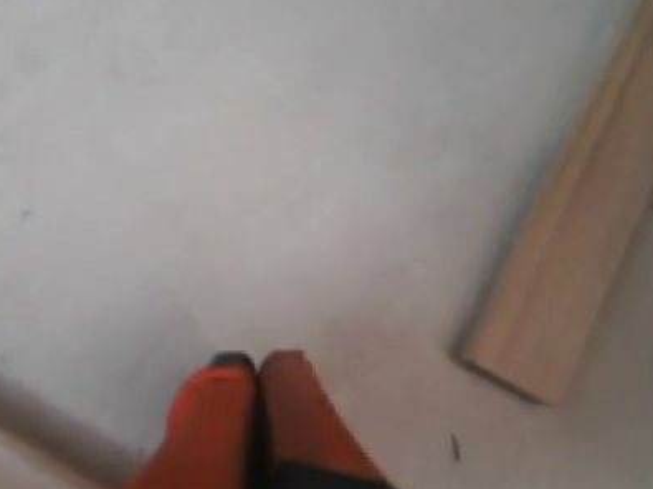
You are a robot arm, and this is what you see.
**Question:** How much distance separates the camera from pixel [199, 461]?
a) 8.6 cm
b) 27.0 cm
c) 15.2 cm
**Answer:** a

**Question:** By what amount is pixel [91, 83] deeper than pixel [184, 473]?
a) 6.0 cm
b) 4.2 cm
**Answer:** a

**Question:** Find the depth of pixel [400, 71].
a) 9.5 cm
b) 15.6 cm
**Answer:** b

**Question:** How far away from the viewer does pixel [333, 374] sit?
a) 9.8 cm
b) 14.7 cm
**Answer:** b

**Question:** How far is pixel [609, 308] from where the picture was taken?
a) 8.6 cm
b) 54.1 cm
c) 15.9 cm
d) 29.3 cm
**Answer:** c

